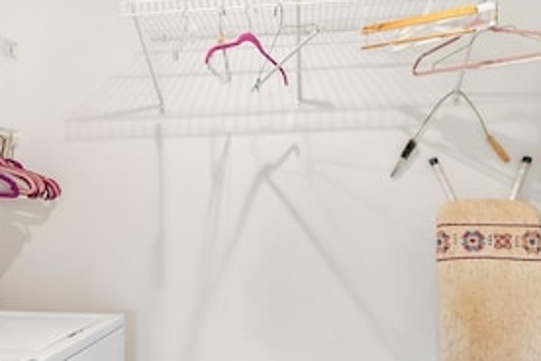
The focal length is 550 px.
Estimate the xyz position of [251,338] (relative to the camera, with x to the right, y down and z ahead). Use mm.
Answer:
(-80, 648, 2188)

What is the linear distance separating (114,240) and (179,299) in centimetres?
37

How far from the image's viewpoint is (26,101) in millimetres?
2356

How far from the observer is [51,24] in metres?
2.39

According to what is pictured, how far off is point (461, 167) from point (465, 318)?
0.58 metres

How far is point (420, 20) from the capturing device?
5.81ft

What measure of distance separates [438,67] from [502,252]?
76 centimetres

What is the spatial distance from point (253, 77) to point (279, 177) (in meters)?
0.42

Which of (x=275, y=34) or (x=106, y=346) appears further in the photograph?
(x=275, y=34)

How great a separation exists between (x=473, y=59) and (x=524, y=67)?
7.1 inches

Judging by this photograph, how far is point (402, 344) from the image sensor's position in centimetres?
215

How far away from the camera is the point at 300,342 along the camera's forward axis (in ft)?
7.14

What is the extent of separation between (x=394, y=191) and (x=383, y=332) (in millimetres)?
555

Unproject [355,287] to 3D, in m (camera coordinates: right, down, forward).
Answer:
(0.33, 0.43, 2.19)

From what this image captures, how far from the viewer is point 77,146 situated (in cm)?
232

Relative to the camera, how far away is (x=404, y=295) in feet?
7.12

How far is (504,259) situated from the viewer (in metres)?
1.97

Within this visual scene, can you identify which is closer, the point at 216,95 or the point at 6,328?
the point at 6,328

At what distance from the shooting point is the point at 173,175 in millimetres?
2275

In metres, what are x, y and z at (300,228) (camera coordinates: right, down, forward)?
(0.11, 0.20, 2.22)

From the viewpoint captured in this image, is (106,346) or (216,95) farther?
(216,95)
